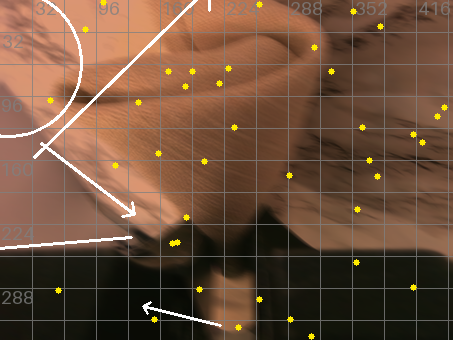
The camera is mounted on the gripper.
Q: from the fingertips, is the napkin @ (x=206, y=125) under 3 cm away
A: Nope.
